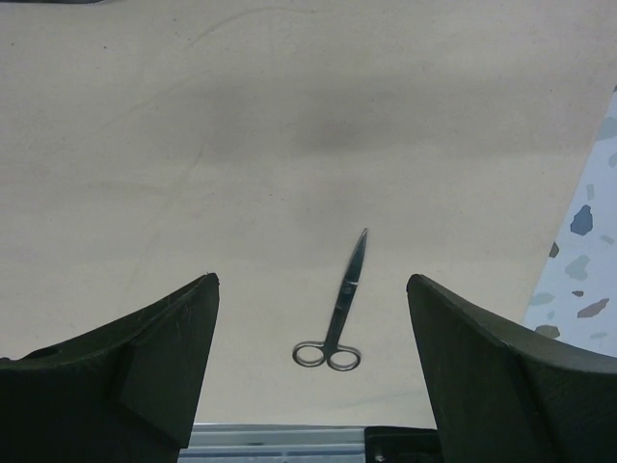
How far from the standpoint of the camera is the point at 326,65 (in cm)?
16.8

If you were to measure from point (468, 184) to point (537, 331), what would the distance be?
0.476 feet

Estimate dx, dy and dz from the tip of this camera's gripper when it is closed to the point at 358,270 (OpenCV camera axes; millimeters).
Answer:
(28, 3, 90)

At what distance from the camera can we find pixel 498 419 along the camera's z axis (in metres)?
0.076

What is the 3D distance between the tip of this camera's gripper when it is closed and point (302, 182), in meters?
0.072

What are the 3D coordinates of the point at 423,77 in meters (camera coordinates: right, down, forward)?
(0.049, -0.072, 0.171)

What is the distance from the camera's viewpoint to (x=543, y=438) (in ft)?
0.210

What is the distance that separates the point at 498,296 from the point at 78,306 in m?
0.290

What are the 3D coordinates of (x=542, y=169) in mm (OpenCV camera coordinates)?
(118, -36, 196)

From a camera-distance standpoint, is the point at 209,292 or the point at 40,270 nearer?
the point at 209,292

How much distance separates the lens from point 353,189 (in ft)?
0.675

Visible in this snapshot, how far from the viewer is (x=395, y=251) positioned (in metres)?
0.230

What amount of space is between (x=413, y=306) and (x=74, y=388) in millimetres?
110

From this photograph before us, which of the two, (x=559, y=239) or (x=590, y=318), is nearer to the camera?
(x=559, y=239)

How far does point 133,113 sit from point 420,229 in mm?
164

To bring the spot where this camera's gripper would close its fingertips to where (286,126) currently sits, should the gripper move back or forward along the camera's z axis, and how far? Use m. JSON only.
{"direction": "forward", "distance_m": 0.036}

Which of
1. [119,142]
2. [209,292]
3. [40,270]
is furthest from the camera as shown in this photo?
[40,270]

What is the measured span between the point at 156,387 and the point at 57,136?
0.162 m

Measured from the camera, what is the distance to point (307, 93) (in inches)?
6.92

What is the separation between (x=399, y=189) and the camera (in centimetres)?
20.5

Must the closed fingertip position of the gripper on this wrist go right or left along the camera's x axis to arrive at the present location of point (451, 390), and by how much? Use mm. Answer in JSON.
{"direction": "right", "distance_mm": 38}

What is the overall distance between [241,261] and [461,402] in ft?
0.548

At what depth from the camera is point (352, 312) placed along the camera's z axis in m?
0.263

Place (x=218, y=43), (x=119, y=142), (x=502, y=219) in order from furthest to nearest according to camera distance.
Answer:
(x=502, y=219) → (x=119, y=142) → (x=218, y=43)

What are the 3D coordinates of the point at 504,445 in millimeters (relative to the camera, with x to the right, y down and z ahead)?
(37, 41, 74)

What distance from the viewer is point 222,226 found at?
22.2cm

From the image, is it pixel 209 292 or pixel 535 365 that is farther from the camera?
pixel 209 292
